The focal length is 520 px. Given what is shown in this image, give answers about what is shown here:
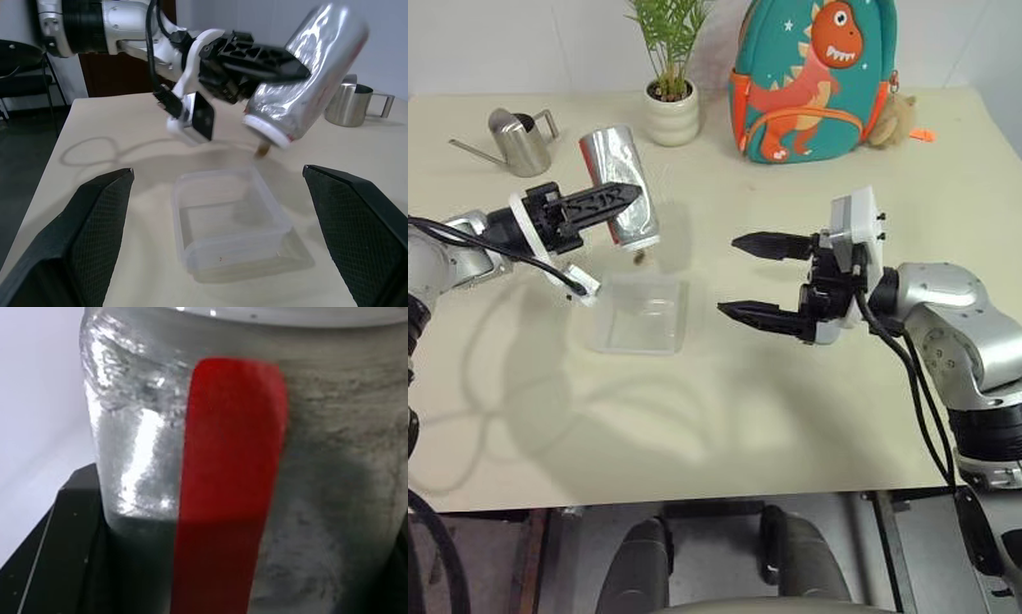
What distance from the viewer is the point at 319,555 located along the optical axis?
0.064 meters

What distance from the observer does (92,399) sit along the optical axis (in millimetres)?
66

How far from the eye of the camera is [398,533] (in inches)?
2.75

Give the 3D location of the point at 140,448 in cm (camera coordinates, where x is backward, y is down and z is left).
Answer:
(-6.1, -0.1, 0.7)

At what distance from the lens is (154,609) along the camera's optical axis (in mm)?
70

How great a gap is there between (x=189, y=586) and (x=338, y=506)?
0.069 feet

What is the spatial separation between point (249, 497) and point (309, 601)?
19mm

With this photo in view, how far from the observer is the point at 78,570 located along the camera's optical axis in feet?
0.209

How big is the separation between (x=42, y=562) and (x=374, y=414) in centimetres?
4.4

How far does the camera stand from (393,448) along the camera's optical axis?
60 mm

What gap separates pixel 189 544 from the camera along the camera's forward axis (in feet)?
0.205

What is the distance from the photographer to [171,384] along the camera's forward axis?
57 millimetres

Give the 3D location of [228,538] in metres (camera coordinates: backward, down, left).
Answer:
(-0.061, 0.009, -0.003)

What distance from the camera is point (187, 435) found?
0.057 metres

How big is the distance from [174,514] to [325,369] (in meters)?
0.024

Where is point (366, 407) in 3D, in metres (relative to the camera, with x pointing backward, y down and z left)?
(-0.057, -0.006, -0.018)
